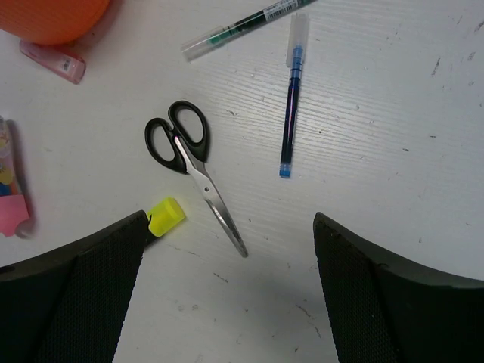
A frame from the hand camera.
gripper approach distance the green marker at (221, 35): 20 centimetres
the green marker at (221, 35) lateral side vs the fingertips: Left
